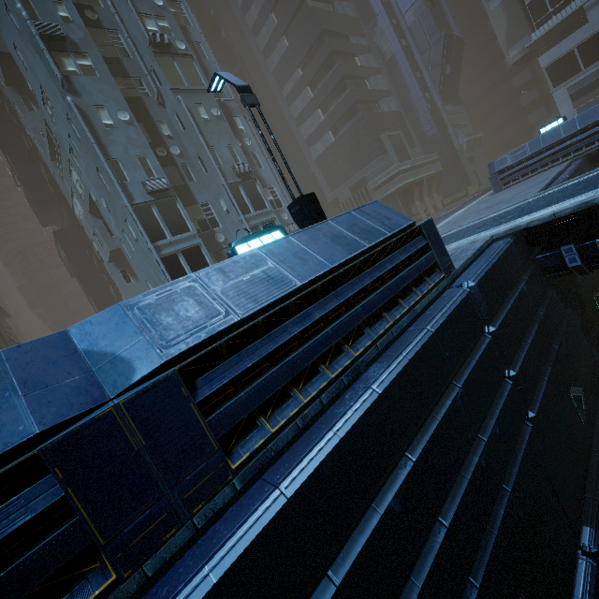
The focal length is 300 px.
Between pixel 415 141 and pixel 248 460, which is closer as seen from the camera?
pixel 248 460

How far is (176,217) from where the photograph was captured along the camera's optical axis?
680 inches

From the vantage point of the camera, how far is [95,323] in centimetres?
304

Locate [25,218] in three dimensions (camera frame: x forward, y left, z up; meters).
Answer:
(56.72, 51.84, 15.33)

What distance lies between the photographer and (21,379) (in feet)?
7.94

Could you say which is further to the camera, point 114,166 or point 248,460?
point 114,166

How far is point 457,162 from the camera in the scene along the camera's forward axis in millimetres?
36781

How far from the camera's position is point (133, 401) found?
246cm

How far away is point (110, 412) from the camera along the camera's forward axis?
92.8 inches

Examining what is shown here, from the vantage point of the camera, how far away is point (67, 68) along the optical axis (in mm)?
15625

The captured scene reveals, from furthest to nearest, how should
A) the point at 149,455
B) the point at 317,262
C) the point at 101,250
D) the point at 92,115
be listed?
the point at 101,250
the point at 92,115
the point at 317,262
the point at 149,455

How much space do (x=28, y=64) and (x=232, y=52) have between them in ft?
92.8

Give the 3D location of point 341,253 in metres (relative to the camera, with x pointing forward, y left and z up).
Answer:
(4.52, -0.63, 0.70)

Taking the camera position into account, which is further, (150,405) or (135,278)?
(135,278)

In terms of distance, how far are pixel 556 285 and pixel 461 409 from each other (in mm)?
6432

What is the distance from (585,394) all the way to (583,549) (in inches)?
155

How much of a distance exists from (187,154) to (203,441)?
850 inches

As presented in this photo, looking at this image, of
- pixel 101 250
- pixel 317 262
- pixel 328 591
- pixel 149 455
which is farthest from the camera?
pixel 101 250

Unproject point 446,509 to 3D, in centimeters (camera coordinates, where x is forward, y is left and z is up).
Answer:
(379, -187, -266)

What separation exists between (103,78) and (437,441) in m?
22.7

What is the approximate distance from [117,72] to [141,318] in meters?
23.2

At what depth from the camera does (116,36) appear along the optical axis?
1919 centimetres

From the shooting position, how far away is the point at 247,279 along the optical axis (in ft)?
12.2
